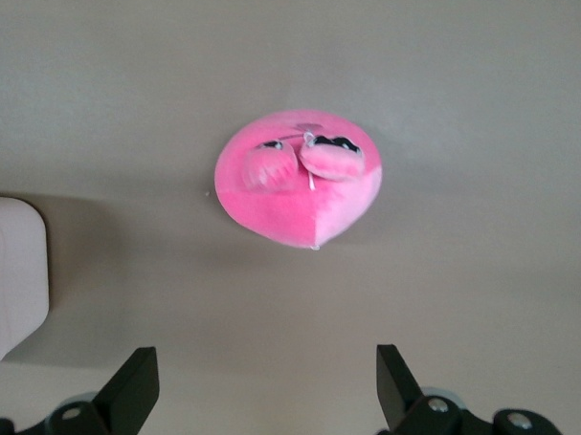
Operator: Which one is deeper in the image, pixel (x=317, y=242) or pixel (x=348, y=56)?
Robot: I think pixel (x=348, y=56).
Operator: How far off is pixel (x=419, y=114) from whoever took this picture?
Robot: Looks like 471 mm.
Operator: I need to know which of pixel (x=375, y=161) and pixel (x=162, y=252) is farther from the camera.
Robot: Pixel (x=162, y=252), it's more distant.
Operator: For this image, is pixel (x=169, y=278) less than 400 mm away from the camera? Reply YES or NO.
Robot: NO
